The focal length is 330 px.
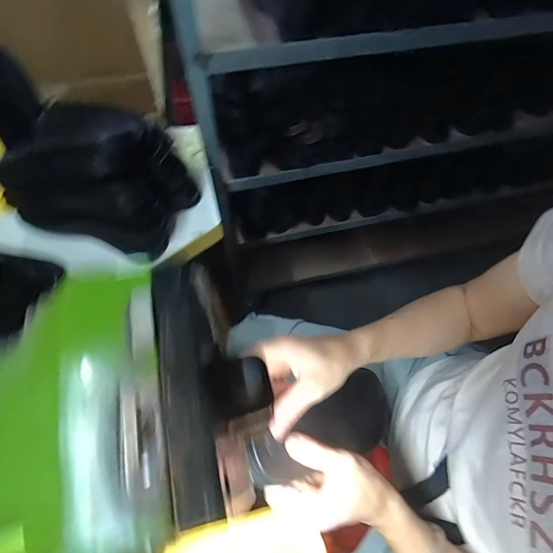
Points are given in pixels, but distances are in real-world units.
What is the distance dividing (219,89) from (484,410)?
653 millimetres

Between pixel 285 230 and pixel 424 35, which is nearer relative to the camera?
pixel 424 35

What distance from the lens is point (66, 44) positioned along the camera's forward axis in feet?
1.82

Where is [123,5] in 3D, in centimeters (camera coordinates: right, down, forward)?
(-22.8, -39.9, 54.6)

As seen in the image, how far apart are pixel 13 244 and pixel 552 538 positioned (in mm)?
723

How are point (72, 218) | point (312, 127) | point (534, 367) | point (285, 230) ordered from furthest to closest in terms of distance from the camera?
point (285, 230) → point (312, 127) → point (72, 218) → point (534, 367)

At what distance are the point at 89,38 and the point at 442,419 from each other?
0.75m

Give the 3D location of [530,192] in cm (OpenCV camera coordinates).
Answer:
(80.6, -25.6, 105.7)

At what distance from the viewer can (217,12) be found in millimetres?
650

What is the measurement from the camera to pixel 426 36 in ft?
1.95

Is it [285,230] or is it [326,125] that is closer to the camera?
[326,125]

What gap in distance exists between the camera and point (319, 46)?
571mm

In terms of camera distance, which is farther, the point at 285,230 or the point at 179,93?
the point at 285,230

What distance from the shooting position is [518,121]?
0.87 metres

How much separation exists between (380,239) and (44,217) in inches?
37.29

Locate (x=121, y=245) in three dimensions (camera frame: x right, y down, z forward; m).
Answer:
(-0.240, -0.043, 0.524)

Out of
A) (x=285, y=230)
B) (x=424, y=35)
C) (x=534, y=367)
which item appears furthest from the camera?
(x=285, y=230)

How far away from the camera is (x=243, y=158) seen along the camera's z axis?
74.8cm

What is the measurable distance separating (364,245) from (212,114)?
2.390 ft

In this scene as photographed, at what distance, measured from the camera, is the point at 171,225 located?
566 millimetres

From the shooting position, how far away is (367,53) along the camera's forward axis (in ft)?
1.98

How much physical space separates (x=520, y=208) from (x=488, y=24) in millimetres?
716

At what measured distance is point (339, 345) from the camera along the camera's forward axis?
0.993ft
